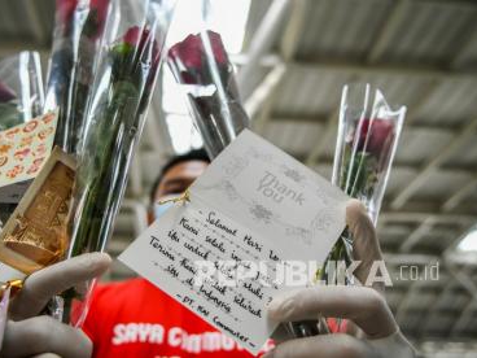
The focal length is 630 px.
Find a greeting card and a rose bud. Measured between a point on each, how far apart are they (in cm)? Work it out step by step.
Greeting card: at (243, 239), depth: about 62.3 cm
Rose bud: at (375, 135), depth: about 72.2 cm
Difference in the image plane: about 19.3 cm
Depth difference = 72.2 - 62.3 = 9.9 cm
Distance = sqrt(difference in the image plane^2 + depth difference^2) = sqrt(19.3^2 + 9.9^2) = 21.7 cm
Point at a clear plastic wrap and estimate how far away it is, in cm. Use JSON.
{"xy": [360, 165], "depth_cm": 70.9}
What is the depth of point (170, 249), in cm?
61.5
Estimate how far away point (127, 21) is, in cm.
68.5
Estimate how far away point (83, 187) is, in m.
0.64
